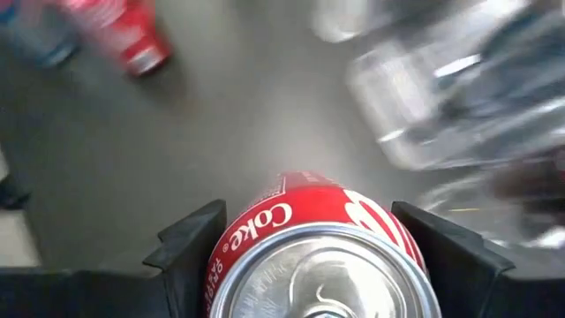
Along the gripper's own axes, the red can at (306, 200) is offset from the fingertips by 4 mm left, 21 mm up and 30 mm back.
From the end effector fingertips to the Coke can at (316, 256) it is 44 mm.
